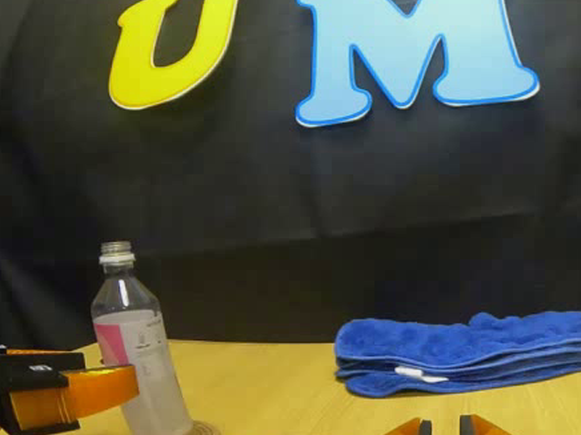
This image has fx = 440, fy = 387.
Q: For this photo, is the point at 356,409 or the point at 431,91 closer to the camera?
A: point at 356,409
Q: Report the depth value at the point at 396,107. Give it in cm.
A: 62.0
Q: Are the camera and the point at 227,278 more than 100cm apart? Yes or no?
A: no
